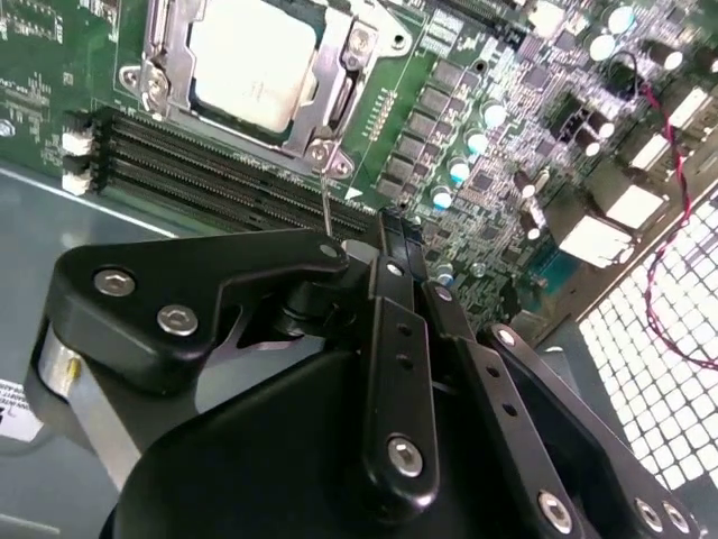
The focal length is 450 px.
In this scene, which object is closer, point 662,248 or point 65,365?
point 65,365

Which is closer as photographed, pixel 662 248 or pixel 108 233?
pixel 662 248

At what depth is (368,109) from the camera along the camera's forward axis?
180 mm

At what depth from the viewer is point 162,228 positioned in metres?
0.217

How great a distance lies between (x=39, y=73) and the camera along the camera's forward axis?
0.600ft

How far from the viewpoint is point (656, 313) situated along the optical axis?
15.4cm

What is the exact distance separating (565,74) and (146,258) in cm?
16.2

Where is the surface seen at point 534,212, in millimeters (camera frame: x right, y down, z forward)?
(80, -25, 201)

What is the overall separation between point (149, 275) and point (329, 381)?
0.036 metres

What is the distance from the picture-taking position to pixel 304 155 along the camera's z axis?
189 mm

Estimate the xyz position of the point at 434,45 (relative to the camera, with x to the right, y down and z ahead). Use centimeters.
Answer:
(2.9, -8.2, 16.4)

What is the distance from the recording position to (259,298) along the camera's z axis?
0.097m

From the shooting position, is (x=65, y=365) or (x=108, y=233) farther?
(x=108, y=233)

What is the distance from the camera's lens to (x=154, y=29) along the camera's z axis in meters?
0.163

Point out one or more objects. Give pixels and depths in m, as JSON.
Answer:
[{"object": "socket", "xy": [339, 103], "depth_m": 0.175}]

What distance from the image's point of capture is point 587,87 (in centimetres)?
16.8

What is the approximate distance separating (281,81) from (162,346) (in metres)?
0.132

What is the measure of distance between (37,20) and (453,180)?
0.576 ft
